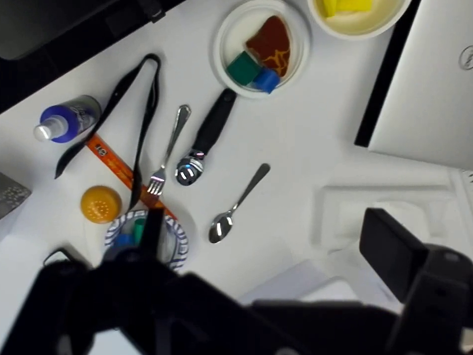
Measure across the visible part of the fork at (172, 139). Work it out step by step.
Physical span ≈ 17.4 cm
Endpoints: (153, 194), (185, 105)
Span in pixels = √((185 - 153)² + (194 - 105)²) = 95 px
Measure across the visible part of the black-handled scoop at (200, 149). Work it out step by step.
Physical span ≈ 18.3 cm
Endpoints: (180, 184), (235, 93)
Span in pixels = √((235 - 180)² + (184 - 93)²) = 106 px
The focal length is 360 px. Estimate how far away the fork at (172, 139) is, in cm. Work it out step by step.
Depth = focal length · physical span / span in pixels = 360 · 17.4 / 95 = 65.9 cm
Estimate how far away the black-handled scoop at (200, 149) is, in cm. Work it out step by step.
Depth = focal length · physical span / span in pixels = 360 · 18.3 / 106 = 62.2 cm
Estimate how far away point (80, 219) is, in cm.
68.5
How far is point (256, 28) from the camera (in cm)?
57.2
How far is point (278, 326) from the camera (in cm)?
8.4
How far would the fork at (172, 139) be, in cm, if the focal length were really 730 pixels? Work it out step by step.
Depth = focal length · physical span / span in pixels = 730 · 17.4 / 95 = 133.7 cm
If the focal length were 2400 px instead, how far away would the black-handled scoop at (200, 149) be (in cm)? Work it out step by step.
Depth = focal length · physical span / span in pixels = 2400 · 18.3 / 106 = 414.3 cm
